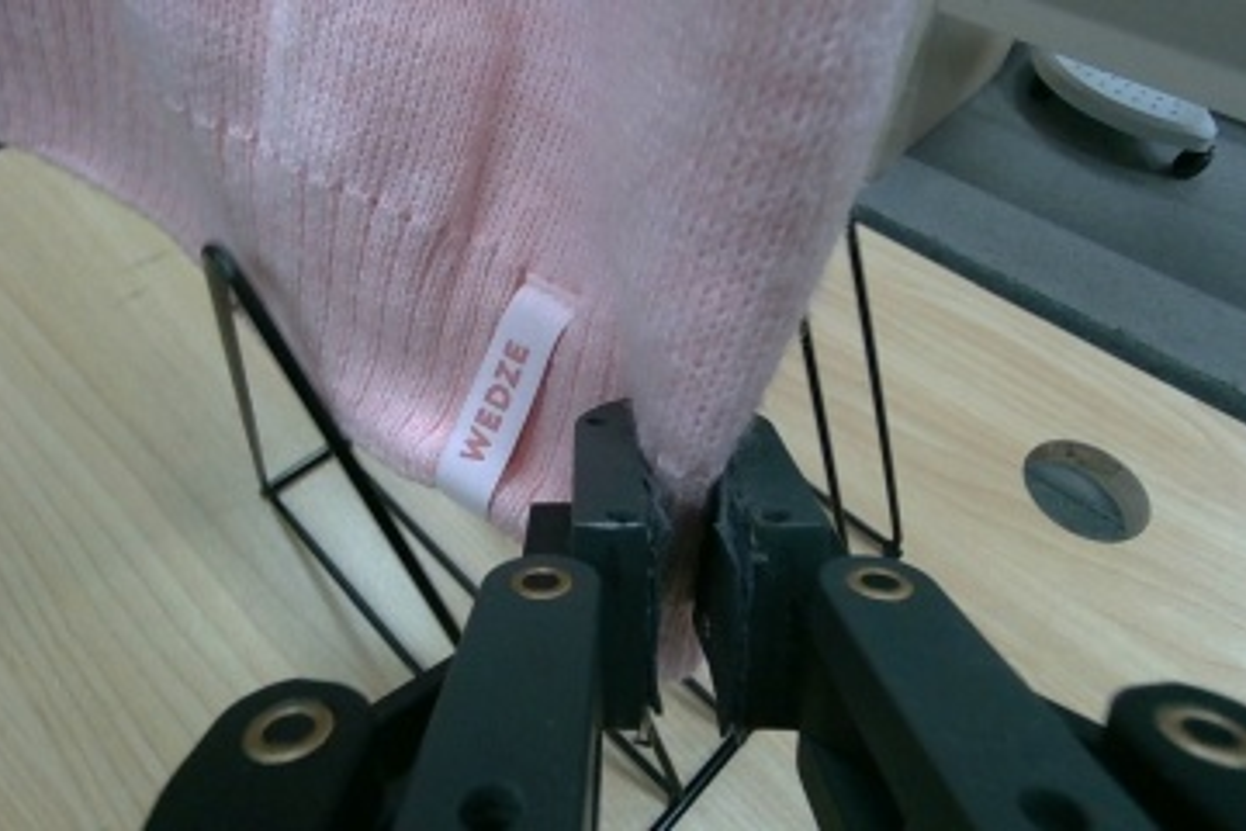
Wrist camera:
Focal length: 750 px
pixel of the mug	Not in view.
